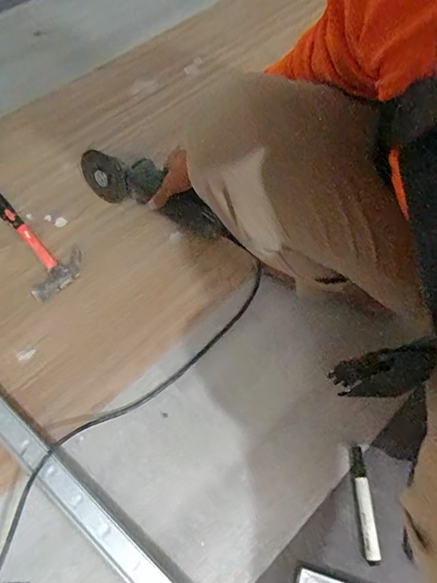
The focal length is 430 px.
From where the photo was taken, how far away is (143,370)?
0.66 m

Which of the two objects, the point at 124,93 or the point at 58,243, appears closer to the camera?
the point at 58,243

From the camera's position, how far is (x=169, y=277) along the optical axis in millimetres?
741

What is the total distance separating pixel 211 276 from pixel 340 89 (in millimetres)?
413

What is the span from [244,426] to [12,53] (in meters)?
0.92

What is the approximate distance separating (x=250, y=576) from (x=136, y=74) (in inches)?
36.69

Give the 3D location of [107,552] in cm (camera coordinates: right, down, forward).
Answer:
(-13.3, 31.3, 52.0)

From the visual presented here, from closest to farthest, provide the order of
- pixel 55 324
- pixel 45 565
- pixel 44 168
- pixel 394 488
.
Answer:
pixel 45 565 < pixel 394 488 < pixel 55 324 < pixel 44 168

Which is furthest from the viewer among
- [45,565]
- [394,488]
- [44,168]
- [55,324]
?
[44,168]

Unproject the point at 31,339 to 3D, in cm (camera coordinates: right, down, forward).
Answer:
(-29.3, 7.6, 67.5)

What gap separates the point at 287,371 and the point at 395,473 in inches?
8.02

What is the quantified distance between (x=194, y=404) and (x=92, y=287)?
26.1 centimetres

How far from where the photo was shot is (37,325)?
68.9 cm

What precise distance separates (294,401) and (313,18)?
1026 mm

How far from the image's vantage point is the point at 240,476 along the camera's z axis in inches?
24.00

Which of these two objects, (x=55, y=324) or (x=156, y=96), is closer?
(x=55, y=324)

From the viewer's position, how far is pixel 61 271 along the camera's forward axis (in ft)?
2.31

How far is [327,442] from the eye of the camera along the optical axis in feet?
2.06

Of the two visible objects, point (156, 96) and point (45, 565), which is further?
point (156, 96)

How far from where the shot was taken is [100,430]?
61.0 centimetres

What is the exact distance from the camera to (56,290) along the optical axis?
70.0 cm

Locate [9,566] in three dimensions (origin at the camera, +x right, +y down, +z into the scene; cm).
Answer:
(-25.7, 33.7, 53.3)

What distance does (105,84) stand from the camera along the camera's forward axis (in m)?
0.92
